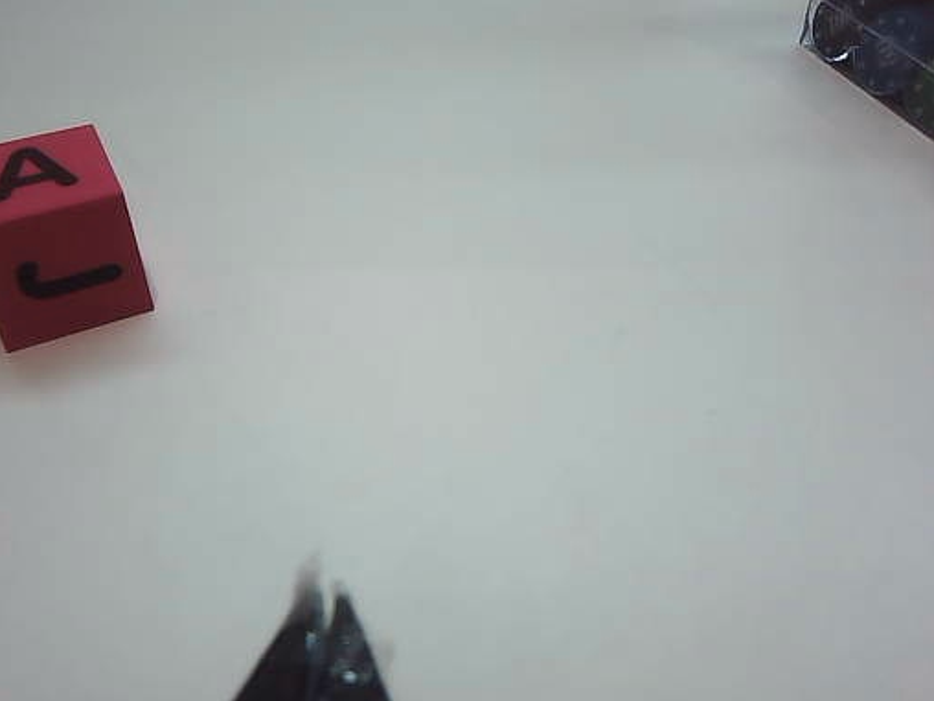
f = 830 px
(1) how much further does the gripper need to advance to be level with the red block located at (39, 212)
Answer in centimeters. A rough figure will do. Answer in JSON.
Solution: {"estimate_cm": 17}
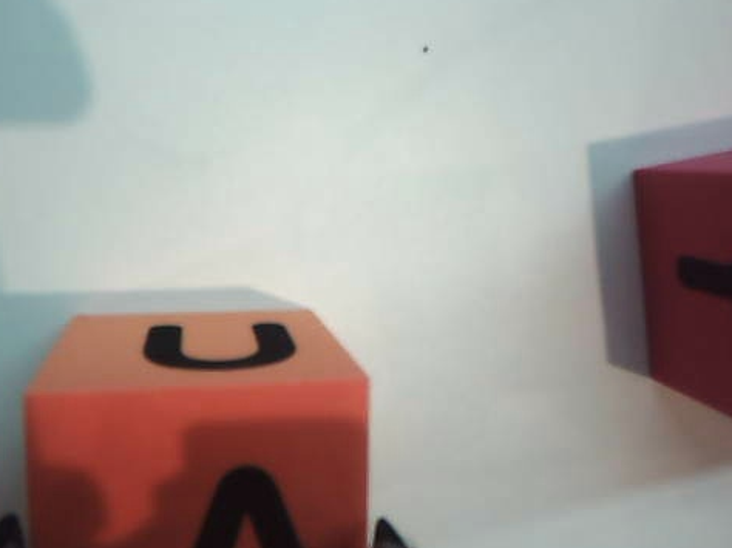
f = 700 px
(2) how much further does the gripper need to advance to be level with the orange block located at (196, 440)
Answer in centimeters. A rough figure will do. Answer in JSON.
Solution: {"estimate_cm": 2}
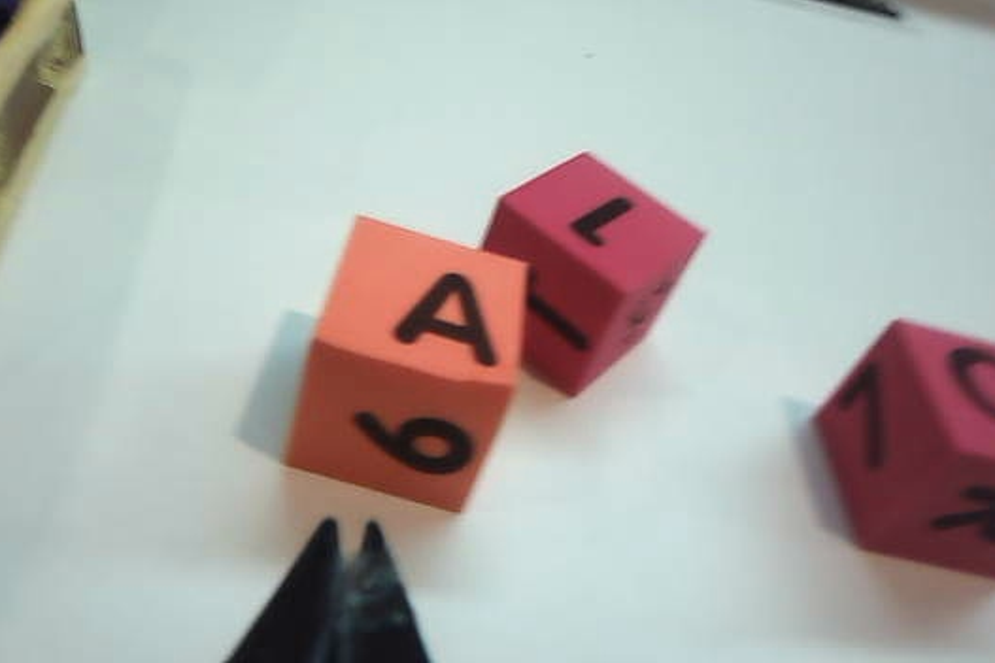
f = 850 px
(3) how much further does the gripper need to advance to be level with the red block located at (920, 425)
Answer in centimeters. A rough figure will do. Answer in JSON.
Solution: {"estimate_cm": 12}
